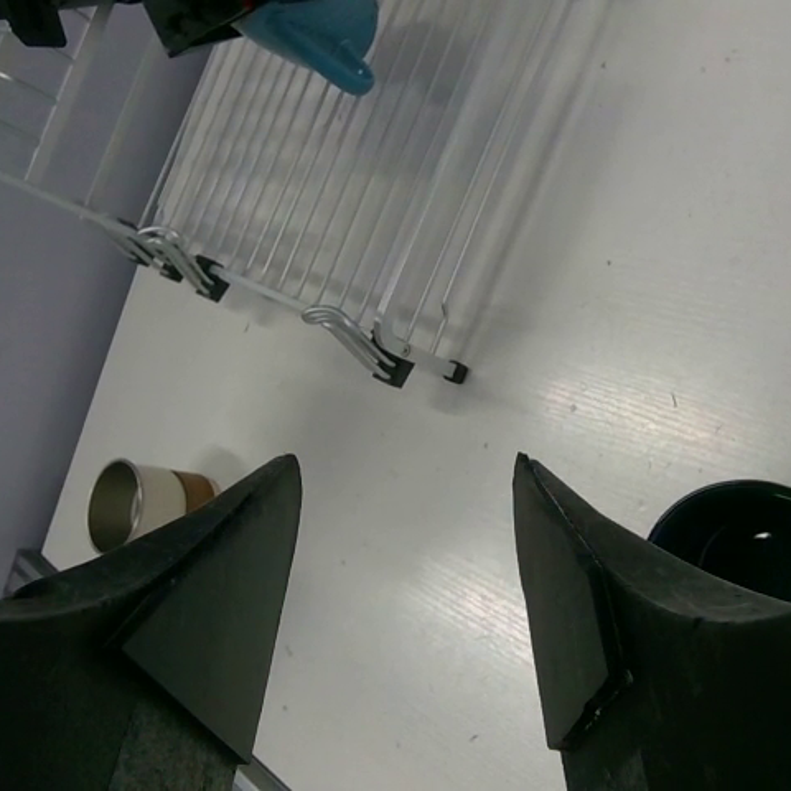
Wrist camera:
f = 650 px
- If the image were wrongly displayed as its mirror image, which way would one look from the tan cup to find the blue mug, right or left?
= left
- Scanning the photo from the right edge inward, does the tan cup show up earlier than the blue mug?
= no
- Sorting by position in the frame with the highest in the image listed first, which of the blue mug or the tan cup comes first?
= the blue mug
